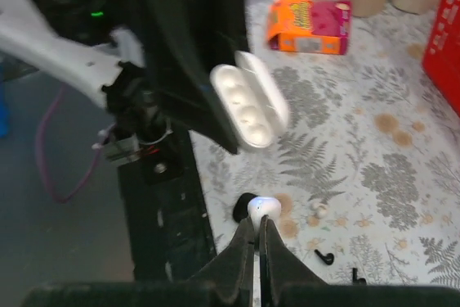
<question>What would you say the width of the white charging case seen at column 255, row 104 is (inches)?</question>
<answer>1.5 in</answer>
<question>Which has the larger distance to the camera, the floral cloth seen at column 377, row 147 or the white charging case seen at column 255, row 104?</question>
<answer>the floral cloth</answer>
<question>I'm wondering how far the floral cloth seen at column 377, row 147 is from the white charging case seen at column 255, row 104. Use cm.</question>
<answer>37.1 cm</answer>
